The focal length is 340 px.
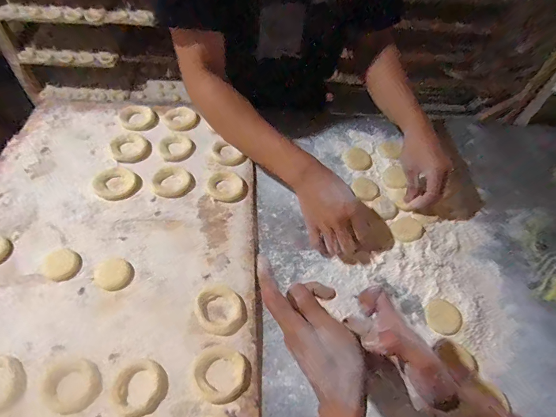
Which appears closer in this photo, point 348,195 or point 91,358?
point 91,358

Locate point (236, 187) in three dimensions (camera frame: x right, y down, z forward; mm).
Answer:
(-70, -36, 582)

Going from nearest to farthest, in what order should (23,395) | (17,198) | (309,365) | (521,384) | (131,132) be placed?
(309,365) < (23,395) < (521,384) < (17,198) < (131,132)

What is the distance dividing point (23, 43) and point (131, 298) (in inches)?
65.26

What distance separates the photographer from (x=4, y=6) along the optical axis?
1.377 meters

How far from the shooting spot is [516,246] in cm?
58.3

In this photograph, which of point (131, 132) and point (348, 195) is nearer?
point (348, 195)

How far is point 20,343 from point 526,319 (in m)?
0.679

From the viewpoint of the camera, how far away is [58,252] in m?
0.485

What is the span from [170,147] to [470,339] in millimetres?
564

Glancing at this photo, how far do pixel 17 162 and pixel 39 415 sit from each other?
1.296ft

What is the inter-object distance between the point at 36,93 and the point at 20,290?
1611 mm

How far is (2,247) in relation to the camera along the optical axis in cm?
47.9

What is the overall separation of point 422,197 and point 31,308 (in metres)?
0.593

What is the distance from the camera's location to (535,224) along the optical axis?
2.028ft

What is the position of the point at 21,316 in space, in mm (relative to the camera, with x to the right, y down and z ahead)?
(-326, 137, 429)

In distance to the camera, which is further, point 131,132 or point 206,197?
point 131,132

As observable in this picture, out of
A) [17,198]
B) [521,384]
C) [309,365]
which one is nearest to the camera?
[309,365]

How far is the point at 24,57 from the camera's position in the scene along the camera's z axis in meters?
1.545

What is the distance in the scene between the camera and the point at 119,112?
661 millimetres

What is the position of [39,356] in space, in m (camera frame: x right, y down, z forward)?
(-0.287, 0.178, 0.407)

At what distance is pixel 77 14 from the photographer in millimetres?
1377

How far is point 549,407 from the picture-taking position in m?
0.435
